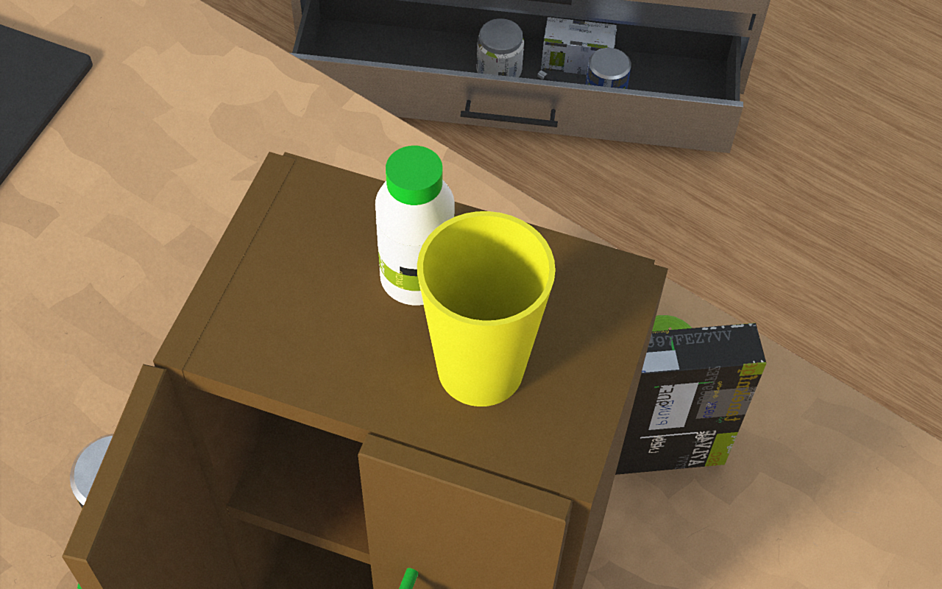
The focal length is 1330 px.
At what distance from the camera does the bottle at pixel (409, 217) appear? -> 70.7 centimetres
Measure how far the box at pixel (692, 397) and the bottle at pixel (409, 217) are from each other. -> 40.5 centimetres
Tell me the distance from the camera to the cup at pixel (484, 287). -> 72.6 centimetres
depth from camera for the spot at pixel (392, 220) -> 71.1 centimetres
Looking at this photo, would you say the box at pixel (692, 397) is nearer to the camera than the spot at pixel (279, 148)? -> yes
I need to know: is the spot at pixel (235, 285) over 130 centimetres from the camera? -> no
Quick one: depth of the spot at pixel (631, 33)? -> 243.7 centimetres
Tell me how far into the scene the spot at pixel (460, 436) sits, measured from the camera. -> 72.5 centimetres
